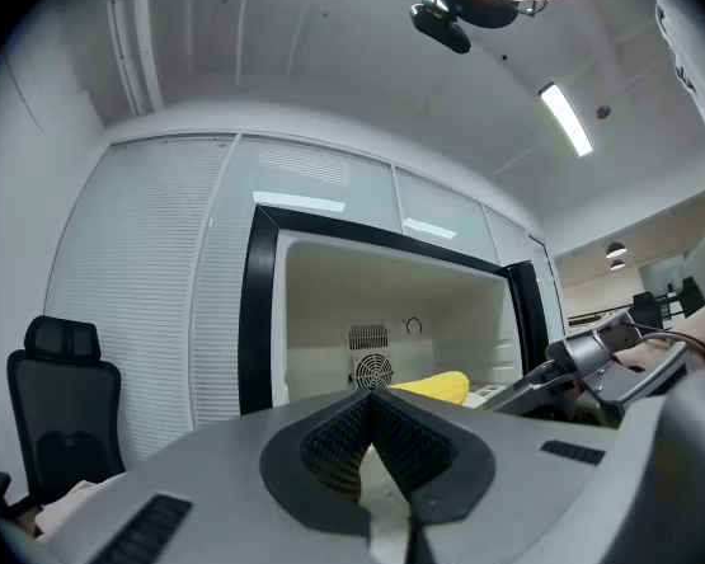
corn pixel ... column 432, row 385
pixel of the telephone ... not visible
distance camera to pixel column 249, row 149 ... 95.1 cm
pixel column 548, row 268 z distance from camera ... 207.1 cm
